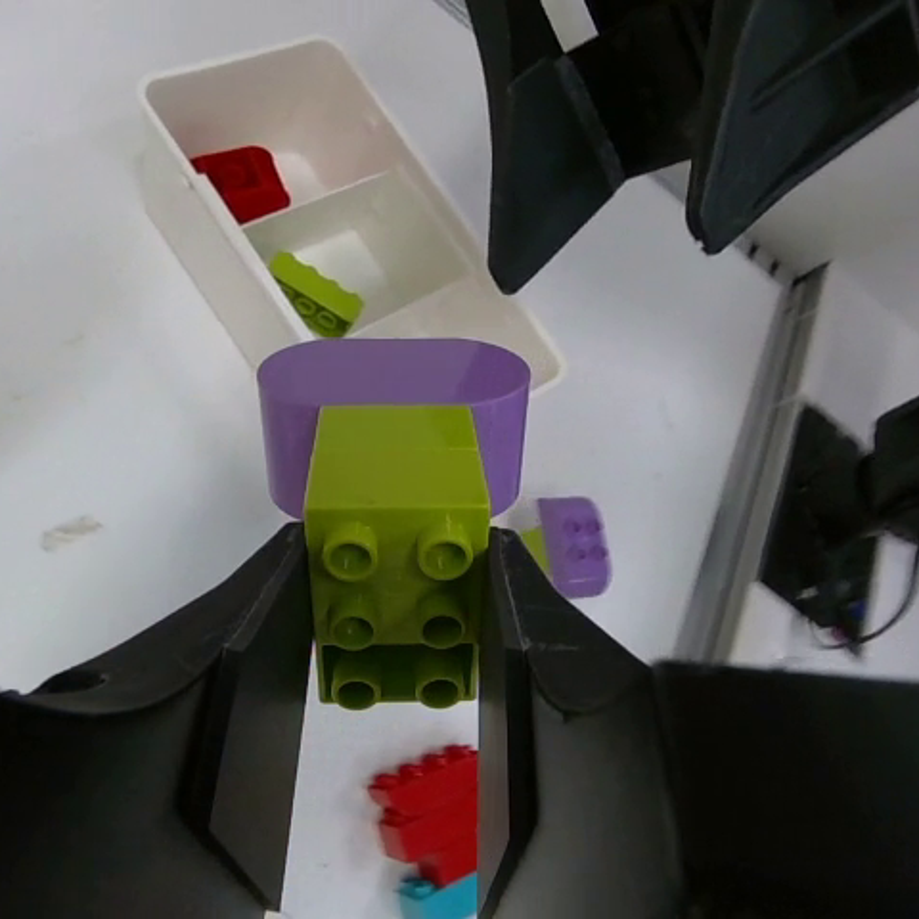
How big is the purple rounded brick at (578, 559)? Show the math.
True span ≈ 5.9 cm
Opposite edges: (566, 498), (585, 595)
Apparent span = √((585 - 566)² + (595 - 498)²) = 99 px
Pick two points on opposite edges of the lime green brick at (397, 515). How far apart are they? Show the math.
True span ≈ 5.8 cm
Opposite edges: (397, 408), (397, 699)
Apparent span = 699 - 408 = 291 px
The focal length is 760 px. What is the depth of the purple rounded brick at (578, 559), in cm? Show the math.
Depth = focal length × true span / apparent span = 760 × 5.9 / 99 = 45.3 cm
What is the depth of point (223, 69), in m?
0.436
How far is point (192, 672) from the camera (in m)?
0.079
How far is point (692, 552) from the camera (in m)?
0.583
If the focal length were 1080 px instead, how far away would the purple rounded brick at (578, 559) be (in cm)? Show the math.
Depth = focal length × true span / apparent span = 1080 × 5.9 / 99 = 64.4 cm
